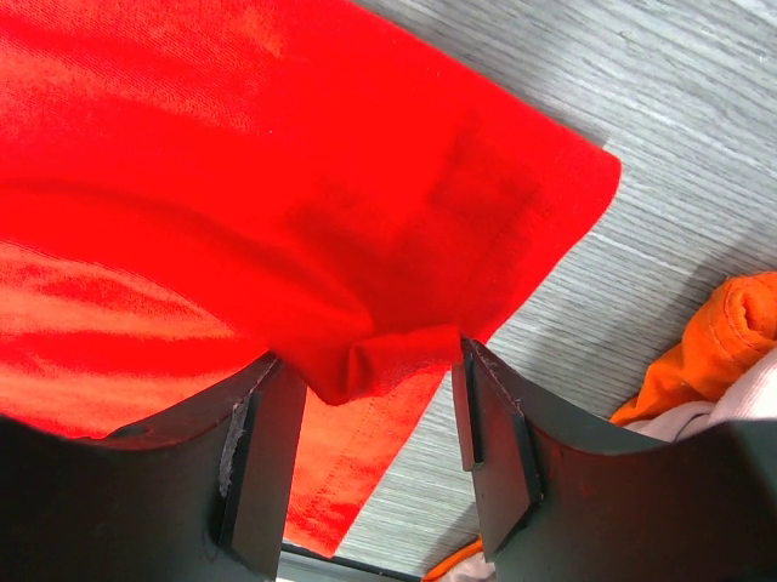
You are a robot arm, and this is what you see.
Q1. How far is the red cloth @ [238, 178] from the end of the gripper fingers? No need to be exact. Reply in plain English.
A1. The red cloth @ [238, 178] is 0.07 m away.

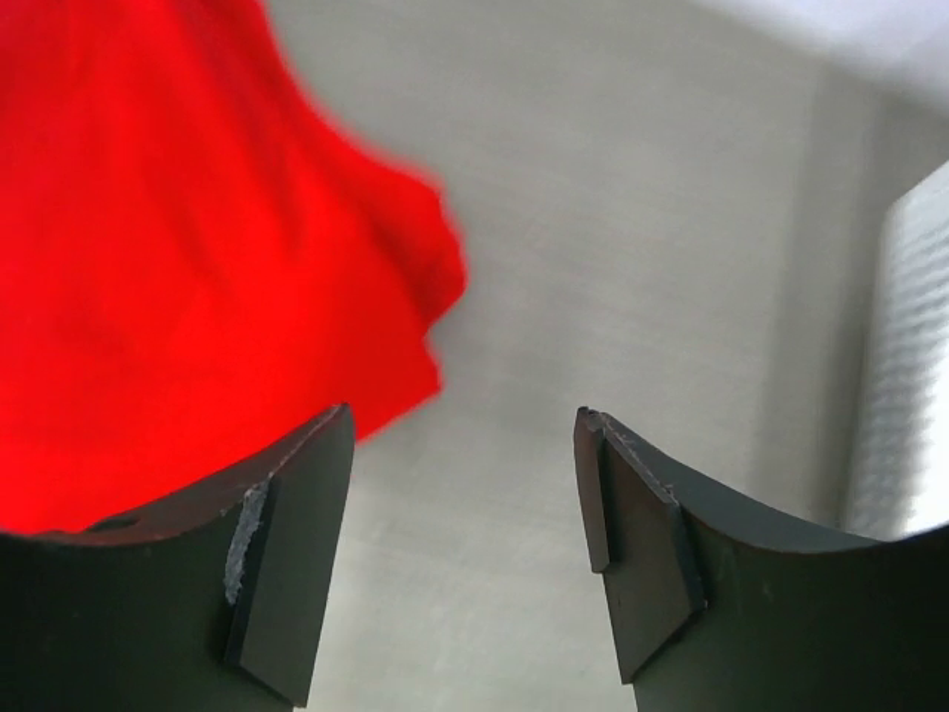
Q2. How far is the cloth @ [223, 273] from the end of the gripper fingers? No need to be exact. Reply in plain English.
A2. The cloth is 0.16 m away.

